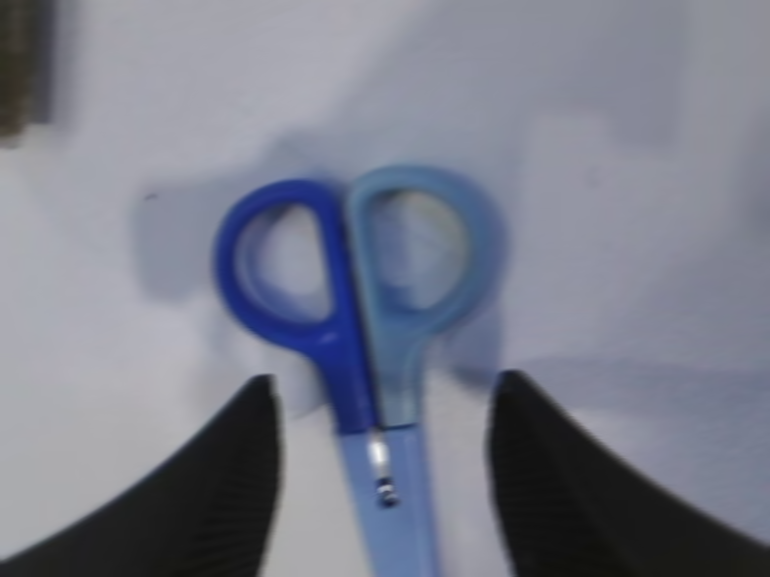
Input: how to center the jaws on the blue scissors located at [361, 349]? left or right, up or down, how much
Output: That's 0.2 inches left and 0.3 inches up.
